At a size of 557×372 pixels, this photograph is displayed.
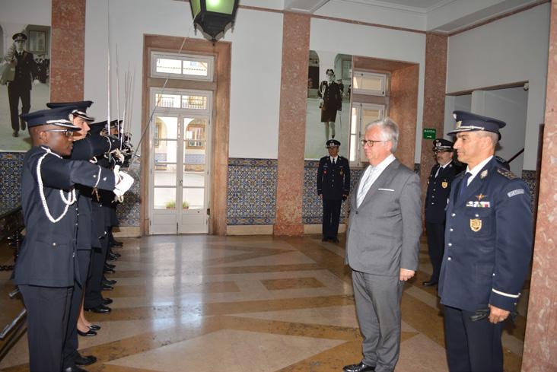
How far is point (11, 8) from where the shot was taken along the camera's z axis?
662 cm

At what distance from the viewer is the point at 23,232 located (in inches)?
262

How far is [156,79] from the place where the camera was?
769cm

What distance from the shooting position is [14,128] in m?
6.70

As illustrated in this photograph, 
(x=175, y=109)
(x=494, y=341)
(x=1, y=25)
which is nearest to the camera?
(x=494, y=341)

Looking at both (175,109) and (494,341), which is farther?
(175,109)

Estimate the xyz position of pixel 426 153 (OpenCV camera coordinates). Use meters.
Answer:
(3.00, -0.66, 8.89)

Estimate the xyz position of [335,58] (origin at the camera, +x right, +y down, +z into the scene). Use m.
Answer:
(1.06, -2.39, 8.22)

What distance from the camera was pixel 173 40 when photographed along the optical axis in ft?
24.4

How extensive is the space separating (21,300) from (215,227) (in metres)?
4.10

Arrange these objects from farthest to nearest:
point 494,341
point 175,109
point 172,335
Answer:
1. point 175,109
2. point 172,335
3. point 494,341

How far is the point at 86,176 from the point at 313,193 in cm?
636

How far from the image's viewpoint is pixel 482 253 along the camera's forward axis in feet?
7.14

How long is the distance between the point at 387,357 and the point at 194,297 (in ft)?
7.63

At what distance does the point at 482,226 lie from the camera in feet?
7.18

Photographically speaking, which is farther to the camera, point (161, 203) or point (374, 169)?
point (161, 203)

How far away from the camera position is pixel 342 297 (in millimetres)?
4664

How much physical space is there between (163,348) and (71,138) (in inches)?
69.1

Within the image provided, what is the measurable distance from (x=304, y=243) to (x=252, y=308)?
3.21m

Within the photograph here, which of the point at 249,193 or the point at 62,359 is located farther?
the point at 249,193

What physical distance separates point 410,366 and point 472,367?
111cm

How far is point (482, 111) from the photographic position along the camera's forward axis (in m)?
8.21

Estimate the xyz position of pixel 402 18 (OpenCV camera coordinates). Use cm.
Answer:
(242, -328, 860)
